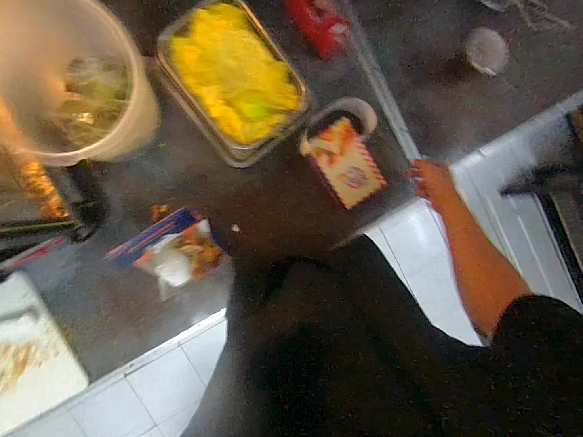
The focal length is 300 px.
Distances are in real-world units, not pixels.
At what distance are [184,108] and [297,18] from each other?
32.7 centimetres

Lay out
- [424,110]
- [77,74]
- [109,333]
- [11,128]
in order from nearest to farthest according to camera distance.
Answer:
[11,128] → [77,74] → [109,333] → [424,110]

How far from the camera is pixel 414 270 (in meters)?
0.556

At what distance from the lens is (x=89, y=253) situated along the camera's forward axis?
0.624 meters

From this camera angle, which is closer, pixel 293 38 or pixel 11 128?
pixel 11 128

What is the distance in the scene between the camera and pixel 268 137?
2.205 ft

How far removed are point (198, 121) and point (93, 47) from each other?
0.280 m

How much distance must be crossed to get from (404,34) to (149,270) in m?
0.800

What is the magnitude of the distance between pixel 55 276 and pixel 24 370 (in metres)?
0.233

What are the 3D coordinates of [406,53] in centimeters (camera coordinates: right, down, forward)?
(27.4, -39.6, 72.5)

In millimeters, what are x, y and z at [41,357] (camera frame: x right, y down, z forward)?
(-563, 314, 642)

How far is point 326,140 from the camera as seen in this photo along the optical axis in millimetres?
665

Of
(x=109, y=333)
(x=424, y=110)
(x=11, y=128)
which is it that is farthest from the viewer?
(x=424, y=110)

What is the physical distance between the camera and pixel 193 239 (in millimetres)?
645

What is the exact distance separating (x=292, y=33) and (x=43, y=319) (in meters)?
0.860

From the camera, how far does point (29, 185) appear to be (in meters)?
0.504

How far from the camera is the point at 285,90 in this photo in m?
0.662

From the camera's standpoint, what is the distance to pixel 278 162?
0.684 metres

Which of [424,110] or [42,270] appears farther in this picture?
[424,110]

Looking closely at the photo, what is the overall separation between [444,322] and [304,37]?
0.664 metres

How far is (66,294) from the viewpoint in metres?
0.633

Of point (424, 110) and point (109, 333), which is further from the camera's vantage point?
point (424, 110)

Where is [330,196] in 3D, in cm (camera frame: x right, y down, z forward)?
(8.9, -4.9, 67.7)
